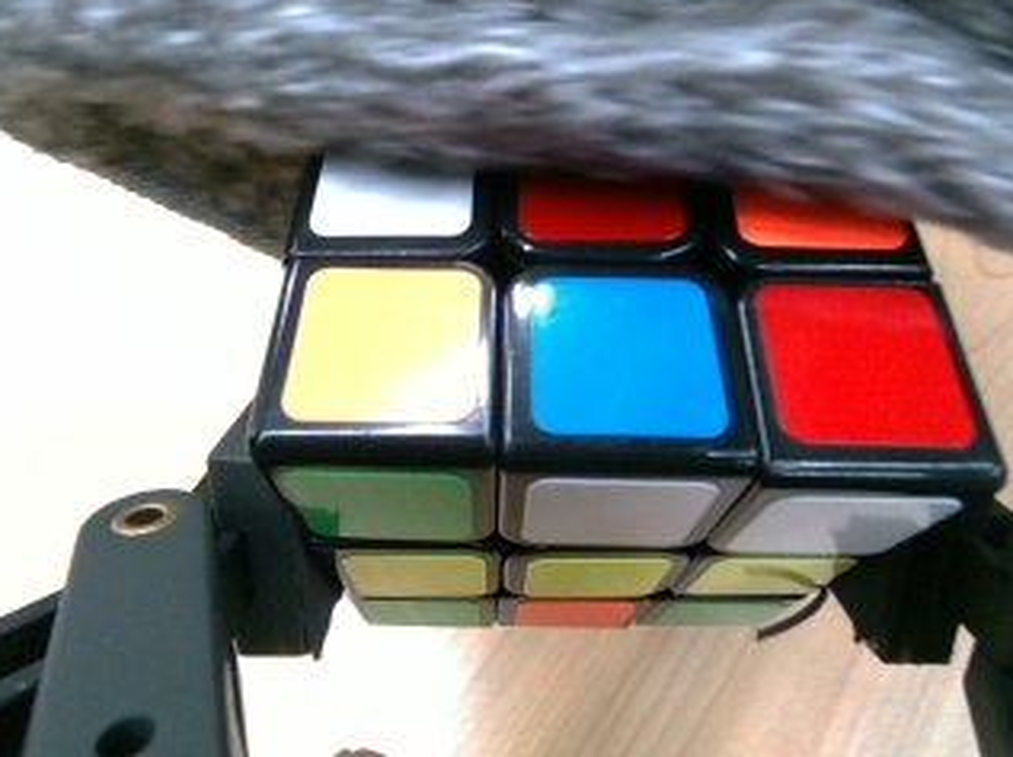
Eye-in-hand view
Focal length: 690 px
**Question:** the colourful stickered puzzle cube how wide
(A) 4.1 cm
(B) 6.7 cm
(C) 2.5 cm
**Answer:** B

